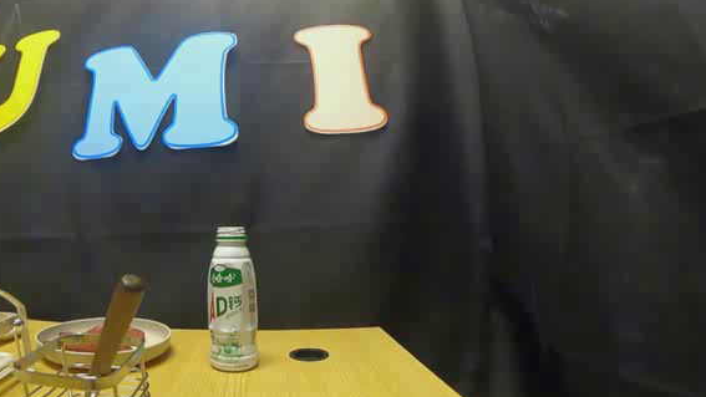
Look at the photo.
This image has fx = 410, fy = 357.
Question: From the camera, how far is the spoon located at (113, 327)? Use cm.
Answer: 16.7 cm

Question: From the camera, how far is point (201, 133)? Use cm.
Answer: 72.4 cm

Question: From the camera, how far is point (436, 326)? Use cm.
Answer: 74.5 cm

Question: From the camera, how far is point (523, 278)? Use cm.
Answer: 66.6 cm

